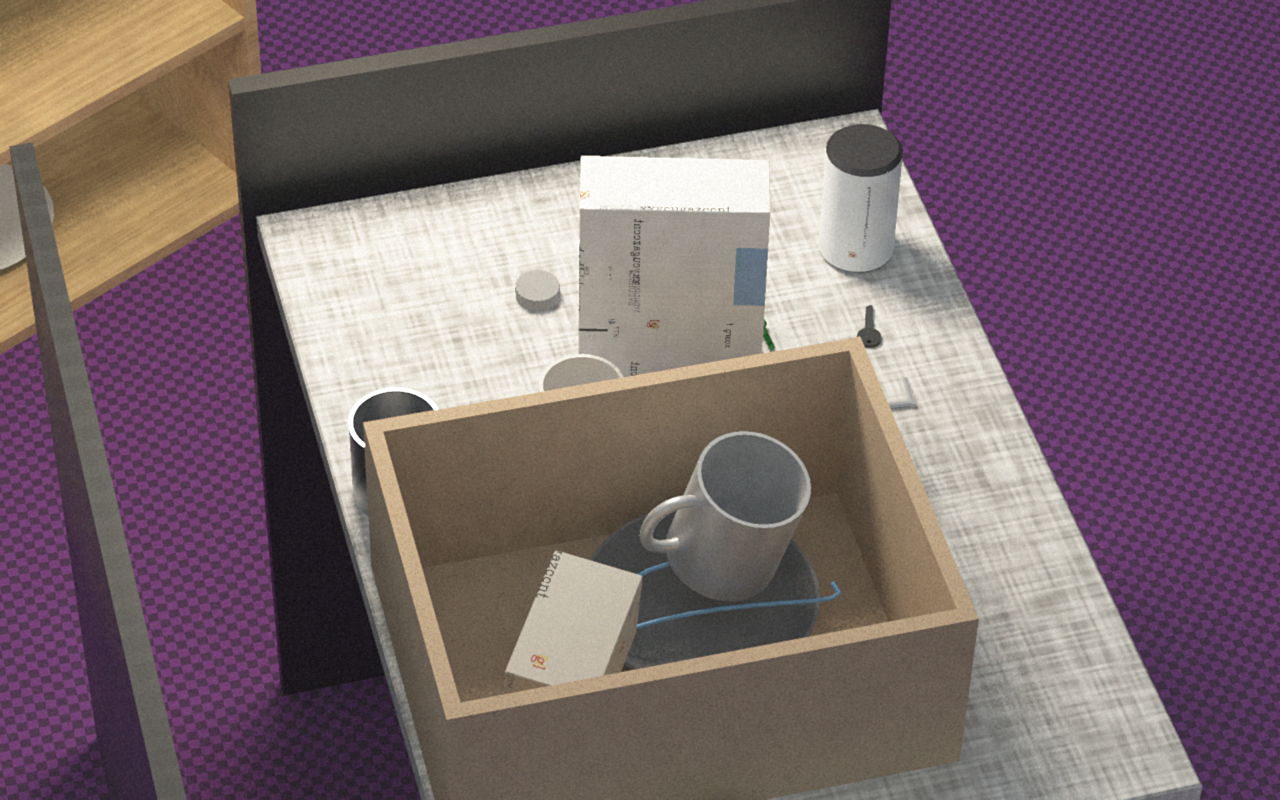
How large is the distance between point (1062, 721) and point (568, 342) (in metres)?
0.56

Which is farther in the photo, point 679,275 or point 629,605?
point 679,275

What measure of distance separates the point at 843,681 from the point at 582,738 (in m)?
0.20

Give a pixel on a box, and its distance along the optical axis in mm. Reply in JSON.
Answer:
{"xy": [672, 260], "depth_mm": 2891}

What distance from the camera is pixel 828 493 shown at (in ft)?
9.62

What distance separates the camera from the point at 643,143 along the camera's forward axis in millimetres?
3244

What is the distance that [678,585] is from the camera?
2.86 metres

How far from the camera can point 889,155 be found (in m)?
3.04

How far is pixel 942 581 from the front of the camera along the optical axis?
8.724ft

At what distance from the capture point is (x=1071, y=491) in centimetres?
387.8

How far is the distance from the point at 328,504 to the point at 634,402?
2.458 feet

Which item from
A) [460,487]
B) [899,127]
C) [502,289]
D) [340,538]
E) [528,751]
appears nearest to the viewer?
[528,751]

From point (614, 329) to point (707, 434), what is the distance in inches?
6.11

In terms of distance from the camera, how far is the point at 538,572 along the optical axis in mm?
2870

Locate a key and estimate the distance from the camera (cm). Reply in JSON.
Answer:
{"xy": [869, 332], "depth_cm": 306.4}

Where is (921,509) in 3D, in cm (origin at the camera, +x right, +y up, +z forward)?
(21.3, -8.3, 270.0)

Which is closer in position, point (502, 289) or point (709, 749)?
point (709, 749)

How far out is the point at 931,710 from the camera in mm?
2693

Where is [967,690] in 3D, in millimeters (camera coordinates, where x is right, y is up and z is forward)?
(246, -218, 2686)
